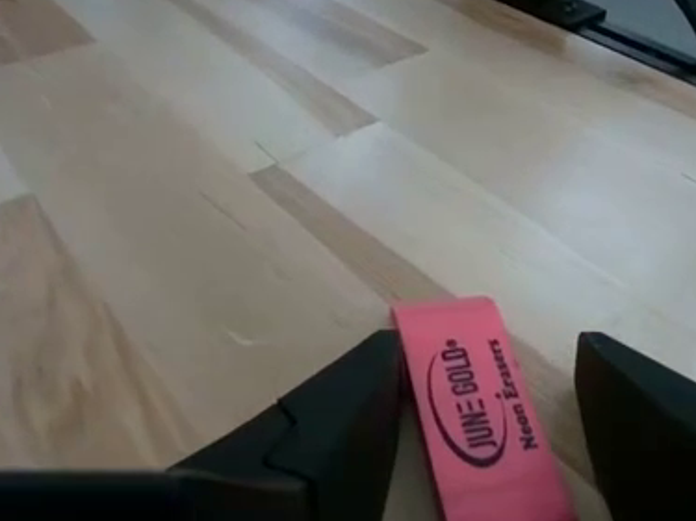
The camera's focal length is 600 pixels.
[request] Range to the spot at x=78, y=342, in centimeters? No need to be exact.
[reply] around 12 centimeters
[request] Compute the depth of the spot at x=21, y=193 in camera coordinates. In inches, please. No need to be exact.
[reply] around 6 inches
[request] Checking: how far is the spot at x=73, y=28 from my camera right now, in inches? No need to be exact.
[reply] around 9 inches
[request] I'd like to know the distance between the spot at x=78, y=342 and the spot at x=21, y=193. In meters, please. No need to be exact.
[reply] around 0.05 meters
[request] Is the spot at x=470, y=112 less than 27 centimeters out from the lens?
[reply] yes
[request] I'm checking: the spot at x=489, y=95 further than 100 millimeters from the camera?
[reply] yes
